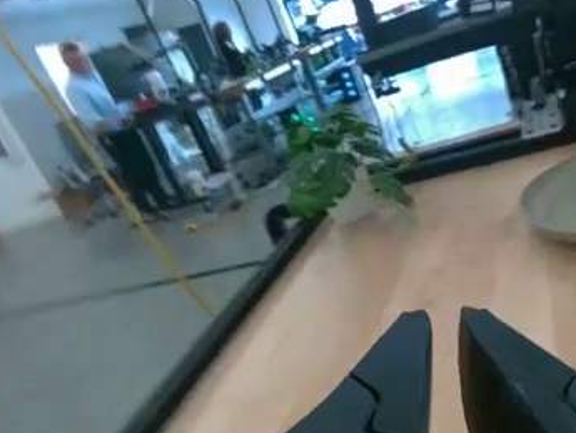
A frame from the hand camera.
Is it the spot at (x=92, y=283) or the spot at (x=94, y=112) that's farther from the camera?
the spot at (x=94, y=112)

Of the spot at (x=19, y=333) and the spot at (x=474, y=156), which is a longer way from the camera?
the spot at (x=19, y=333)

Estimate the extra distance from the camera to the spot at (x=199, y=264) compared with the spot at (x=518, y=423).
2.96 m

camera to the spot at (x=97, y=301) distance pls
3.11 m

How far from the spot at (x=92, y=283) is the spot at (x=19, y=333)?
0.45 m

